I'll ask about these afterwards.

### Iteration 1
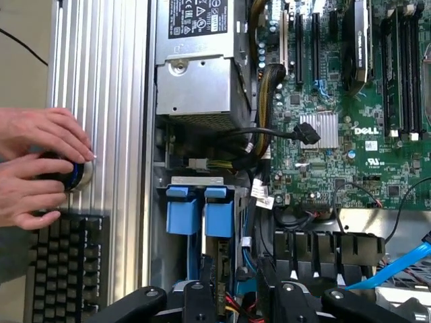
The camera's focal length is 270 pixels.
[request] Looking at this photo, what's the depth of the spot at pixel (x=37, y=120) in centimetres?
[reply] 37.1
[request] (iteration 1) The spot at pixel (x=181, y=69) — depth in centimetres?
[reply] 22.3
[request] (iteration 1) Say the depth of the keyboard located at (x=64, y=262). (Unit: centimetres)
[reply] 38.4

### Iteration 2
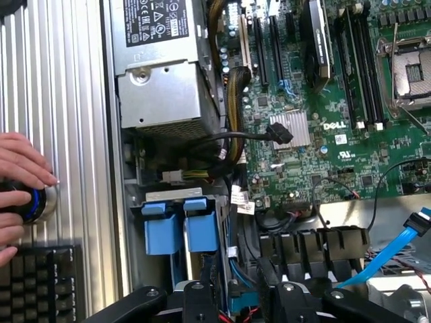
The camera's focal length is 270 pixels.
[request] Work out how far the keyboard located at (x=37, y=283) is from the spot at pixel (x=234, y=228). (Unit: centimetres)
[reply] 27.9
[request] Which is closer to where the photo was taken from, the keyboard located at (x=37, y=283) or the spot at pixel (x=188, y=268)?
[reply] spot at pixel (x=188, y=268)
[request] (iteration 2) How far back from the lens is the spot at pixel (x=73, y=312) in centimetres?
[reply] 34.3
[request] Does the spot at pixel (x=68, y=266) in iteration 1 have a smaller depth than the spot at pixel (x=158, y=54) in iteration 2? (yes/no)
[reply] No

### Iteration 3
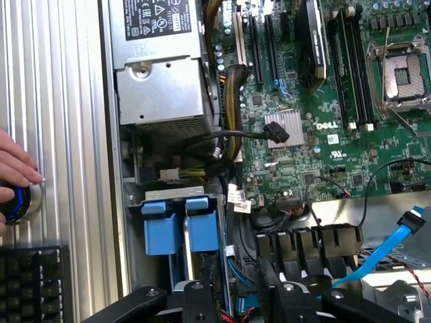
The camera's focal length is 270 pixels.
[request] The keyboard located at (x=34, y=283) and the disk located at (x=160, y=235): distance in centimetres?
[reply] 24.5
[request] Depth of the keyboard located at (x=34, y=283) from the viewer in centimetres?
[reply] 32.7
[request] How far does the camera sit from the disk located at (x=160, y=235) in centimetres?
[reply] 19.7
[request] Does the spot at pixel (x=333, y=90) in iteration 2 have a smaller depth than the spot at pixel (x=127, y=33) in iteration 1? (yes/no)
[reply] Yes

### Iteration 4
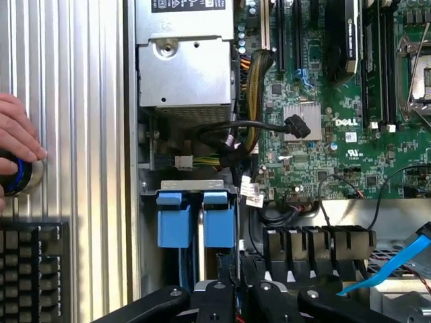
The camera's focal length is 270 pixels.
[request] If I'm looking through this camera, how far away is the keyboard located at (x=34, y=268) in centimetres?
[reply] 31.9
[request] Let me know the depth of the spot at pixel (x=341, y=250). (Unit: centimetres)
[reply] 24.4
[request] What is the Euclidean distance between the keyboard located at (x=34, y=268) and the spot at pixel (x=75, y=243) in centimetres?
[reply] 5.2
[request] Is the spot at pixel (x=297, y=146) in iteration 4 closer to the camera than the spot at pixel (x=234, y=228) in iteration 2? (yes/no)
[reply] No
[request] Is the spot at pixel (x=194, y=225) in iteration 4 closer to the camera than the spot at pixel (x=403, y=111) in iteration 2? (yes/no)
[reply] Yes
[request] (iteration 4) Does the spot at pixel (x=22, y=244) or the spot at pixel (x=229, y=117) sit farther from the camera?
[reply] spot at pixel (x=22, y=244)
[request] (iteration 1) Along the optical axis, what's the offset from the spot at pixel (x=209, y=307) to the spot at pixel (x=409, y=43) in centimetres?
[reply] 22.6
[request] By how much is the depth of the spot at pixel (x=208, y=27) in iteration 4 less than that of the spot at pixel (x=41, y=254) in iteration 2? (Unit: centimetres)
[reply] 16.8
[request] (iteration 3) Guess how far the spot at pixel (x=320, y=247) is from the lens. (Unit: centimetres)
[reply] 25.4
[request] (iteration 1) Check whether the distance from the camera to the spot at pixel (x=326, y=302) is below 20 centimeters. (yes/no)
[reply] Yes
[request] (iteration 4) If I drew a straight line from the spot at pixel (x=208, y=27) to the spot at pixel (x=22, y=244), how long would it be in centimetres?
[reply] 33.1
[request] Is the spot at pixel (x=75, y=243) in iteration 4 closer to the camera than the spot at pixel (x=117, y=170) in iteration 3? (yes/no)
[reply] No
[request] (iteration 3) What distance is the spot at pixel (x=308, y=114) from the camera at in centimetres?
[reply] 33.6
